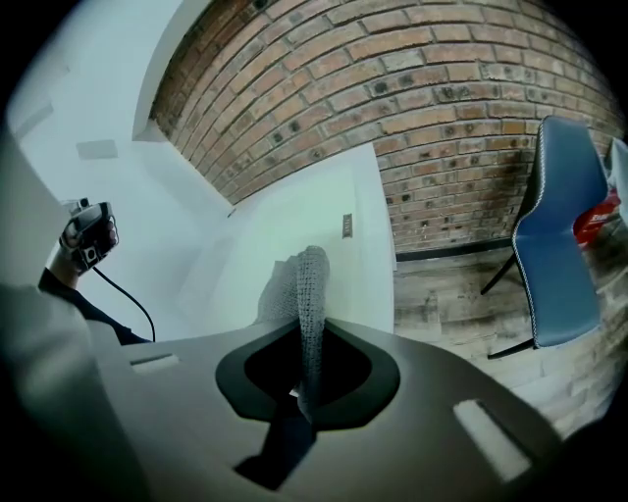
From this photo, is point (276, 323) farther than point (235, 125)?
No

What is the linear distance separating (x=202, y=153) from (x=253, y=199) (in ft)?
1.181

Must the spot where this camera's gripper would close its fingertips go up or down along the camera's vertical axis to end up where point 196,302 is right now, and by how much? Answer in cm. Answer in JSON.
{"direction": "down", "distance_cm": 13.3}

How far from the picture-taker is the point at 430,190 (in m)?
0.484

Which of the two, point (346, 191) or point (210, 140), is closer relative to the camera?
point (346, 191)

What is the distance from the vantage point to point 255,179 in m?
0.638

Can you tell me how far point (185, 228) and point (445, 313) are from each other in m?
1.422

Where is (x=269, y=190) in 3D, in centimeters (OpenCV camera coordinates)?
(-19.6, -24.1, 60.2)

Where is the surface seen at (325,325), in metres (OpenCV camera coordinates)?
(0.007, 0.052, 0.090)

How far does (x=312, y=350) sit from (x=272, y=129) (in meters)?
0.619

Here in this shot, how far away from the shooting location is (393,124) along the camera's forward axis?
1.126 ft

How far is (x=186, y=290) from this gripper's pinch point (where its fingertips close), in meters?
0.663

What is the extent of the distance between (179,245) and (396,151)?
3.270ft

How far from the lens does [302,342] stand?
0.087 metres

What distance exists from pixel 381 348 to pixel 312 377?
0.056 meters

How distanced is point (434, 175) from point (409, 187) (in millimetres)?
107

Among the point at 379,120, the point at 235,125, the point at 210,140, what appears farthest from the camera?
the point at 210,140

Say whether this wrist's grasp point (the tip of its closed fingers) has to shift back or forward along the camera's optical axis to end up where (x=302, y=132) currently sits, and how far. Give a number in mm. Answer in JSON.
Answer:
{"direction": "forward", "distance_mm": 327}

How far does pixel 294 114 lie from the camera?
0.384 m

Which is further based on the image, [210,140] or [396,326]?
[396,326]

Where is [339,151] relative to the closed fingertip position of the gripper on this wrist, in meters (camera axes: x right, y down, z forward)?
(0.093, -0.387, 0.359)

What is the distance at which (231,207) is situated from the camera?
817 mm

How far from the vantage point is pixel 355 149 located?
1.402ft

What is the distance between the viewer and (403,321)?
2.291 ft

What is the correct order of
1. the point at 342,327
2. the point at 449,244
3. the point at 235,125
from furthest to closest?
the point at 449,244 → the point at 235,125 → the point at 342,327

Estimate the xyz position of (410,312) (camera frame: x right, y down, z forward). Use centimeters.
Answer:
(54.0, 37.3, 70.4)

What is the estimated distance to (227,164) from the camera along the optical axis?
584mm
